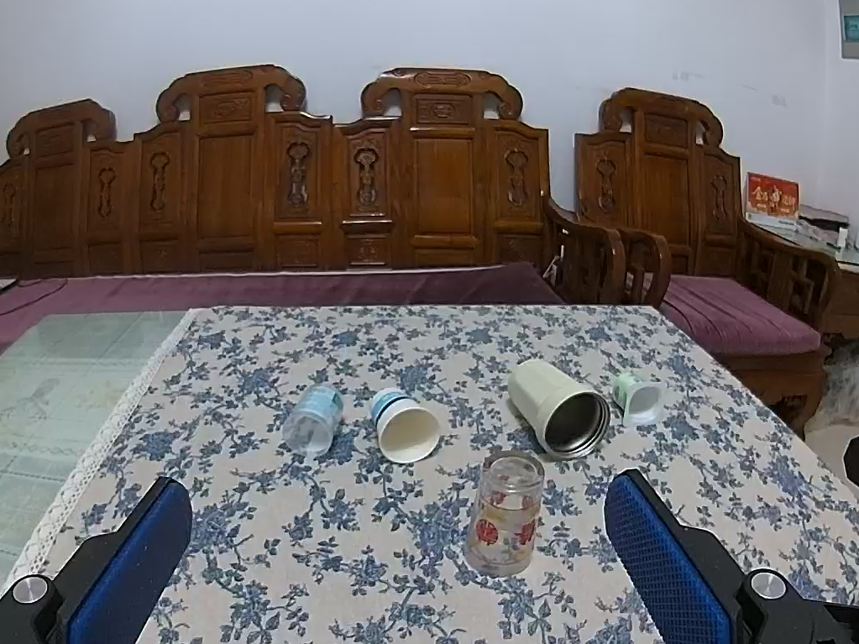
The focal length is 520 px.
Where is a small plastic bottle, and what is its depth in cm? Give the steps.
Position in the image: (314, 420)
Edges: (298, 453), (332, 387)
Apparent size = √((332 − 298)² + (453 − 387)²) = 74 px
Actual size ≈ 9.0 cm
Distance = focal length × actual size ÷ apparent size = 520 × 9.0 ÷ 74 = 63.2 cm
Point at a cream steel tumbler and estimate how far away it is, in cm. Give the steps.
Position in the image: (558, 408)
Edges: (531, 428), (578, 382)
Apparent size = √((578 − 531)² + (428 − 382)²) = 66 px
Actual size ≈ 7.6 cm
Distance = focal length × actual size ÷ apparent size = 520 × 7.6 ÷ 66 = 59.9 cm
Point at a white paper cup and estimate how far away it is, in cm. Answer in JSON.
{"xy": [406, 424], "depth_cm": 58.1}
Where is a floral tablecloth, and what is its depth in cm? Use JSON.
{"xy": [366, 583], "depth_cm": 42.5}
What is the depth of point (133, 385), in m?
0.725
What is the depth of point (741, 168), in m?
1.624
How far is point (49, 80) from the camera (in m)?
1.473
